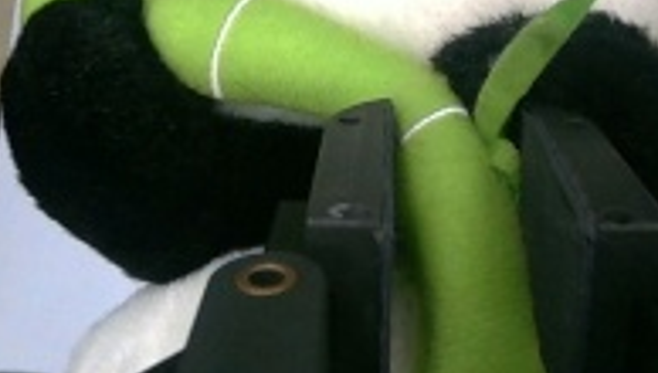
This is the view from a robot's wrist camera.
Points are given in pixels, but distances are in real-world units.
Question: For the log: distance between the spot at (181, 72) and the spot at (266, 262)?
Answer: approximately 6.4 cm

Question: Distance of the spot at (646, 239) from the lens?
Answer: approximately 6.9 cm

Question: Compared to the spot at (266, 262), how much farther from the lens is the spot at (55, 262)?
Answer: approximately 14.4 cm

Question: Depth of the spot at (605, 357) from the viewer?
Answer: approximately 7.4 cm

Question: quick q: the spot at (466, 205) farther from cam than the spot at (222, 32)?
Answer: no

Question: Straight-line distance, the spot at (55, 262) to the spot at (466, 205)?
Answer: approximately 16.0 cm

